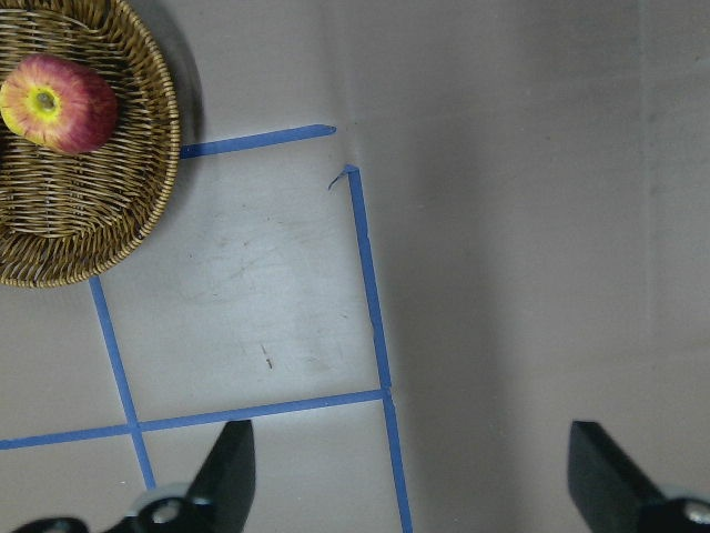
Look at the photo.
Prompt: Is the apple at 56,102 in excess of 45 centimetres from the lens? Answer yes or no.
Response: no

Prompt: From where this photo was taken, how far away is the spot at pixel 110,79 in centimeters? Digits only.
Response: 41.1

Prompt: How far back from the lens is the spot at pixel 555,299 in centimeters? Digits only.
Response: 45.3

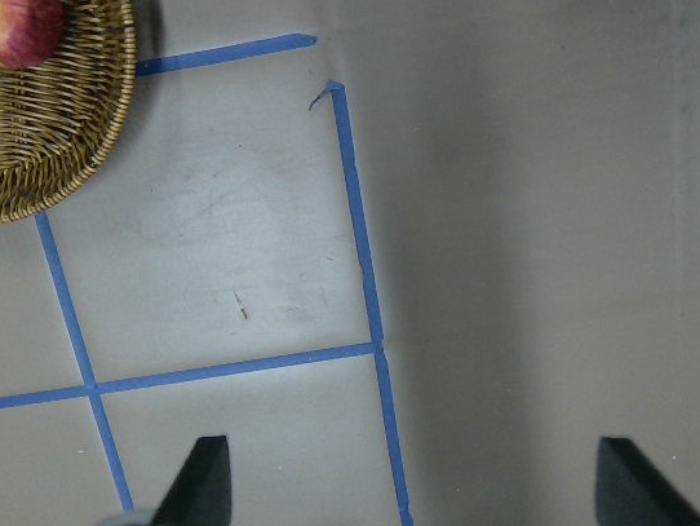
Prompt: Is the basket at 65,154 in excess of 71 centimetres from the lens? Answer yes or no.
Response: no

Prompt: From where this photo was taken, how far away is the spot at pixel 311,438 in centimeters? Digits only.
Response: 51.6

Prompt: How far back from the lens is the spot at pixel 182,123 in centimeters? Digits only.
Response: 43.9

